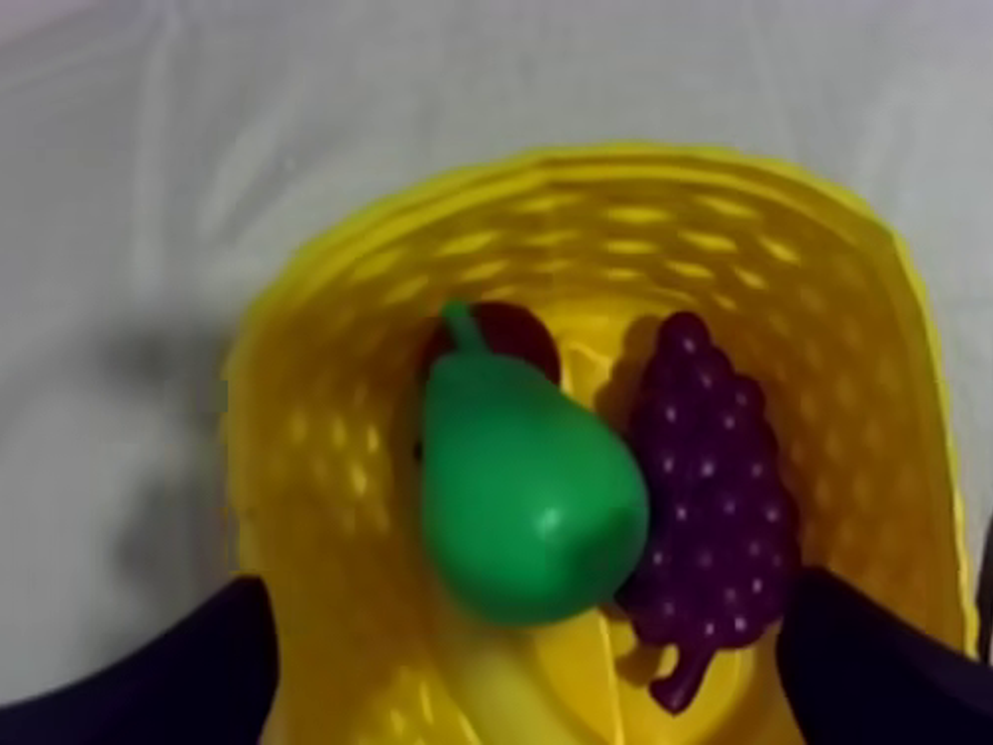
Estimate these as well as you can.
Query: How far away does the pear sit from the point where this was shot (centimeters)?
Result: 21.7 centimetres
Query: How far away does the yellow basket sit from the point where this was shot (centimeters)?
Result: 21.4 centimetres
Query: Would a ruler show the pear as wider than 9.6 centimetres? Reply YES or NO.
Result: NO
